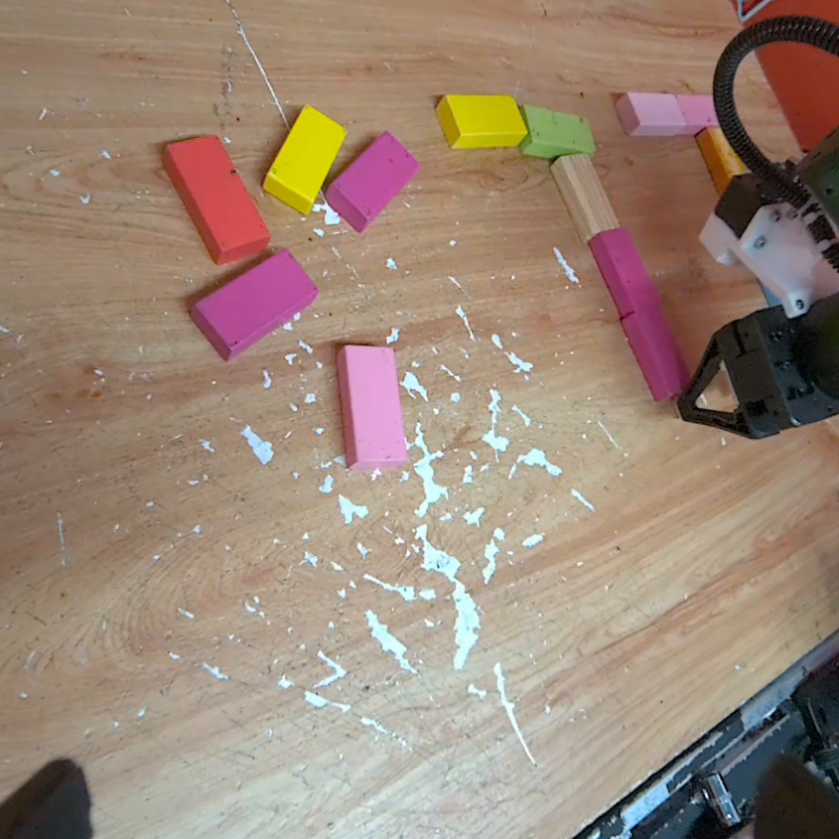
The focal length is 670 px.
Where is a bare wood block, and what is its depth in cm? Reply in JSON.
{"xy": [583, 194], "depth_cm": 47.9}
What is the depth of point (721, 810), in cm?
38.0
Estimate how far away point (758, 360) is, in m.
0.404
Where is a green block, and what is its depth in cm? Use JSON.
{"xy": [555, 132], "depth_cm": 48.1}
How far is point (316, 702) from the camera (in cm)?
30.4
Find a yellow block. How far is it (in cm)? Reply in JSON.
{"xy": [479, 119], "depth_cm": 44.7}
